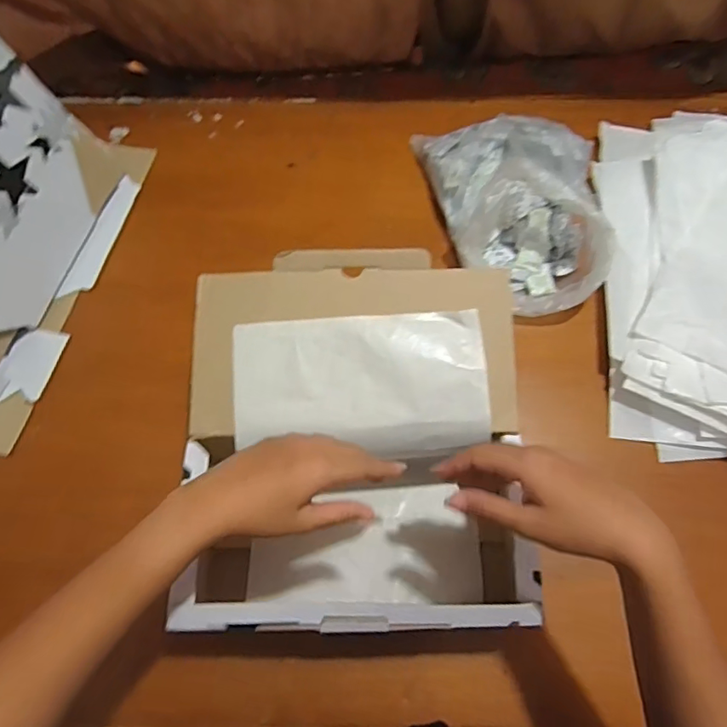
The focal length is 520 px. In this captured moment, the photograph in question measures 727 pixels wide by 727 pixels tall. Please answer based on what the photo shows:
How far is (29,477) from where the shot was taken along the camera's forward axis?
526 mm

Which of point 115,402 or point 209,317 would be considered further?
point 115,402

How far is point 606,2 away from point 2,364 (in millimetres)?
812

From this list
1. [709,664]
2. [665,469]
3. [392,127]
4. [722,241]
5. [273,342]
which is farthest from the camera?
[392,127]

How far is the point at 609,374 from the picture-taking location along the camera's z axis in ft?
1.785

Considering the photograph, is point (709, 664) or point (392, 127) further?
point (392, 127)

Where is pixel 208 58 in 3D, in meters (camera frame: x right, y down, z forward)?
(-0.218, -0.430, 0.731)

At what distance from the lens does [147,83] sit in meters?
0.826

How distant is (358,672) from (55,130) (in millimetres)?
635

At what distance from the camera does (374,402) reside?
0.437 metres

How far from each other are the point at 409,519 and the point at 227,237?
15.98 inches

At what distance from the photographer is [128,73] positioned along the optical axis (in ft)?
2.727

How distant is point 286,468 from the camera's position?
13.11 inches

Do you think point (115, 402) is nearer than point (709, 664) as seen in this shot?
No

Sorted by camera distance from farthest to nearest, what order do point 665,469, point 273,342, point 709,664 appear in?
point 665,469 > point 273,342 > point 709,664

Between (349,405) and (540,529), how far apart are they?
0.185m

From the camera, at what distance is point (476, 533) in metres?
0.488

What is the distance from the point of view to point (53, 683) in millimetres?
280

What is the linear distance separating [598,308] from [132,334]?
1.706ft

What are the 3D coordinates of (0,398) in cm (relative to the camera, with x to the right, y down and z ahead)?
(-38.5, 3.8, 55.1)

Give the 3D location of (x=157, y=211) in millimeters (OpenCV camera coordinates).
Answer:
(-258, -191, 652)

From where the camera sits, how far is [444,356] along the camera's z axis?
0.441 metres

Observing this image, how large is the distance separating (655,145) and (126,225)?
65.1cm
